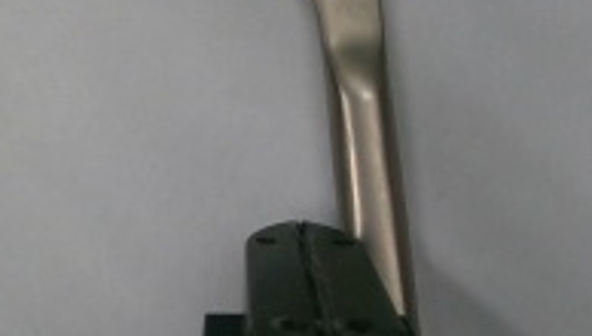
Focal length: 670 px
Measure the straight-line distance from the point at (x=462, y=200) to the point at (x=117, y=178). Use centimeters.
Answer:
6.0
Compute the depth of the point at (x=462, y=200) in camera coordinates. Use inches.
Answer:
4.6
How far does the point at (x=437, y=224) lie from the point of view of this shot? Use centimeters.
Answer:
11.6
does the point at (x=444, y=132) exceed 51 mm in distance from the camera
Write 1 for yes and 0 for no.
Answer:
1
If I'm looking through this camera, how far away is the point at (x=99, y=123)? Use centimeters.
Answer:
11.9
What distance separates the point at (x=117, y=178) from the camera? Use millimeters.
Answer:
117
